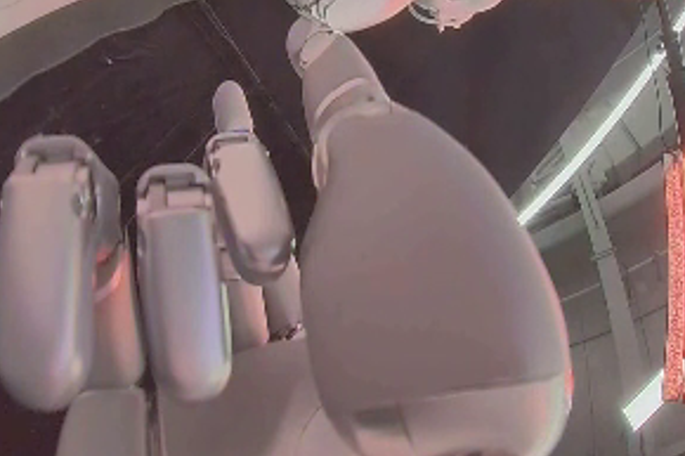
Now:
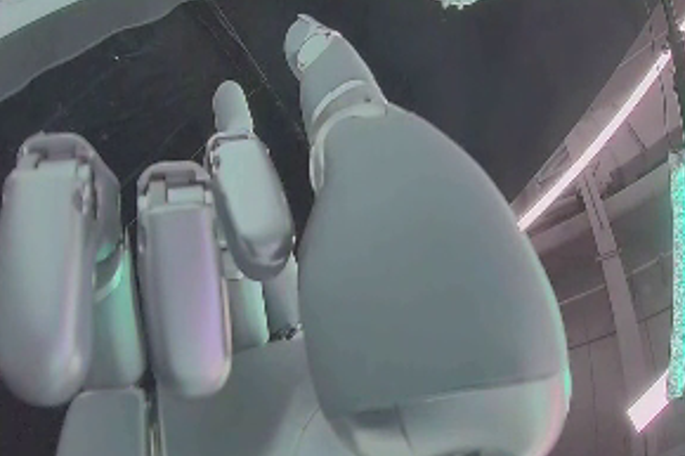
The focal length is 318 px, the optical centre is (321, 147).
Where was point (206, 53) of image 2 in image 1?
[200, 55]
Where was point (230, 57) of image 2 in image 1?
[223, 60]
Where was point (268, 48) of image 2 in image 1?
[263, 49]
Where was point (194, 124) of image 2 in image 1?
[189, 126]
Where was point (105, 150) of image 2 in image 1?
[101, 151]
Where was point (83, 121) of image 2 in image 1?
[77, 124]
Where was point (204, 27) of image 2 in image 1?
[196, 29]
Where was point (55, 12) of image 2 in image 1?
[42, 18]
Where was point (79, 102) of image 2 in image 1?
[72, 105]
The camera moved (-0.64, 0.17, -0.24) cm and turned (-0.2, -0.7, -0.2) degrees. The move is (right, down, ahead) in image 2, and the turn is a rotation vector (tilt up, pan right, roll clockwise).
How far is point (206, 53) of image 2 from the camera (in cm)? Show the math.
Match in image 1: (200, 55)
Lens distortion: too large to triangulate
Depth ≈ 94.1 cm
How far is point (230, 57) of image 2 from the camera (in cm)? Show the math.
Match in image 1: (223, 60)
Lens distortion: too large to triangulate
Depth ≈ 100.2 cm
